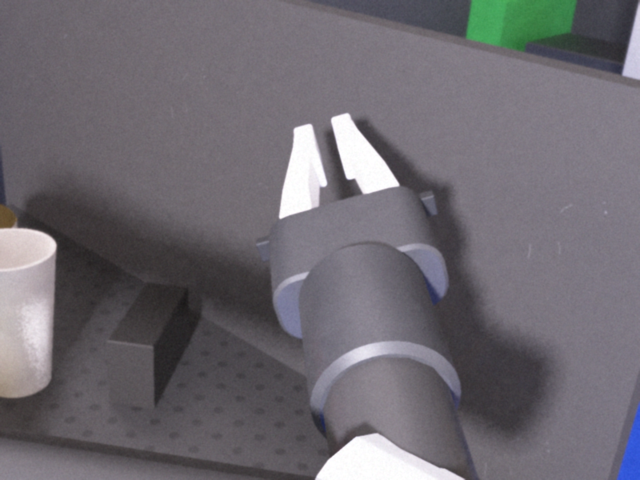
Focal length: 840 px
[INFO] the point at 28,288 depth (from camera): 23 inches
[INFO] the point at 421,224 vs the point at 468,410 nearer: the point at 421,224
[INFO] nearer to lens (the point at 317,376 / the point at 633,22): the point at 317,376
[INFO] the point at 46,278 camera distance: 24 inches
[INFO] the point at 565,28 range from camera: 109 inches
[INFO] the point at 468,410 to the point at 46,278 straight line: 12 inches
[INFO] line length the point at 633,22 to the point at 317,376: 111 inches
